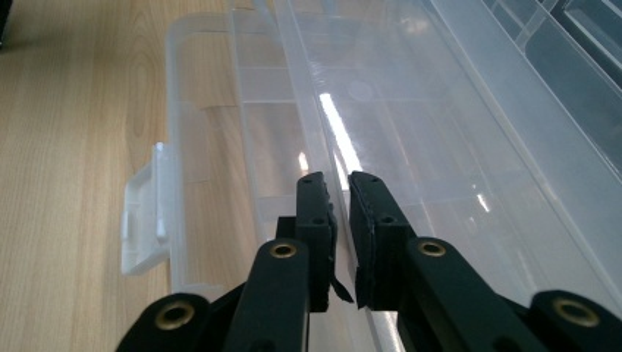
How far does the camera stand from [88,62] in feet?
1.123

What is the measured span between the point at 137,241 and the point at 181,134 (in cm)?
7.3

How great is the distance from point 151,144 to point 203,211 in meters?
0.088

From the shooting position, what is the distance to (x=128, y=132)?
306mm

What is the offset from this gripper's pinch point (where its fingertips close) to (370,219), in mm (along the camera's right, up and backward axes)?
(7, -5, 30)

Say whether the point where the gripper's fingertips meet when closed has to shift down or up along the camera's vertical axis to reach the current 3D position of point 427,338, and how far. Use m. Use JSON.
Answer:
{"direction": "down", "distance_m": 0.027}

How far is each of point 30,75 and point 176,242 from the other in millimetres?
290

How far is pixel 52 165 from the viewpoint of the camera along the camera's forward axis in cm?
27.4

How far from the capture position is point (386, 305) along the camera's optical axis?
7.8 cm

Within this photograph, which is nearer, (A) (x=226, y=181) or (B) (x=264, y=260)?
(B) (x=264, y=260)

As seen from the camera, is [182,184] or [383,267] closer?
[383,267]

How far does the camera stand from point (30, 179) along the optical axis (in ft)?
0.867

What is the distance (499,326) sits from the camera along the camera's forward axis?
2.00 inches

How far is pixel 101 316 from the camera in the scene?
22.4 centimetres

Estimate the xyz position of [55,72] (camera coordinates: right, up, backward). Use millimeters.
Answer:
(-264, 107, -327)

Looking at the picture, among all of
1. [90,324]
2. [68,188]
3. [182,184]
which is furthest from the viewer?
[68,188]

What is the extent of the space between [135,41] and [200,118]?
140mm

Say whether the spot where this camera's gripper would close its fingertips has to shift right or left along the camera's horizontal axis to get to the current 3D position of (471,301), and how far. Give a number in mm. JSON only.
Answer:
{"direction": "right", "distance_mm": 20}

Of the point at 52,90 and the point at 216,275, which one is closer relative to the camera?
the point at 216,275

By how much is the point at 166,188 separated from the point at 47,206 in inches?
5.93

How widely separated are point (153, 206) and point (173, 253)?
3.8 cm

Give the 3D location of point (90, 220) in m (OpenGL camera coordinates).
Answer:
(-0.178, -0.036, -0.257)

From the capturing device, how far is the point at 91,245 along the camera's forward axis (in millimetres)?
247

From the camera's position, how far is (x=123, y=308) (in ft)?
0.752

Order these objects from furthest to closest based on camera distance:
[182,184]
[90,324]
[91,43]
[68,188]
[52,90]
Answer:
[91,43], [52,90], [68,188], [90,324], [182,184]

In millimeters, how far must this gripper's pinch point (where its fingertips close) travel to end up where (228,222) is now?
190

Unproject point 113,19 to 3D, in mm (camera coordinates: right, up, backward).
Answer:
(-239, 190, -385)
